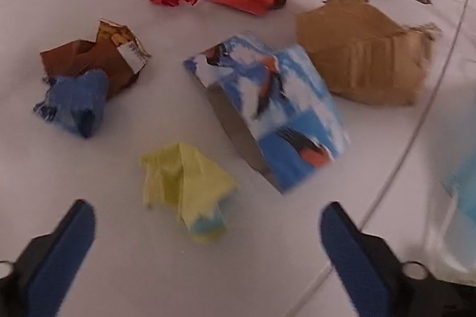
- If the crumpled yellow wrapper at pixel 180,182 and the brown-and-blue wrapper at pixel 88,79 swapped places, which one would move leftward in the picture, the crumpled yellow wrapper at pixel 180,182 or the brown-and-blue wrapper at pixel 88,79?
Options: the crumpled yellow wrapper | the brown-and-blue wrapper
- the crumpled yellow wrapper
- To centre the brown paper bag at pixel 365,59 in the frame, would a left or right pan of the camera help?
Options: left | right
- right
- If a cursor that belongs on the crumpled yellow wrapper at pixel 180,182 sat on the brown-and-blue wrapper at pixel 88,79 instead, which way would it be off, left or right?
Options: left | right
- left
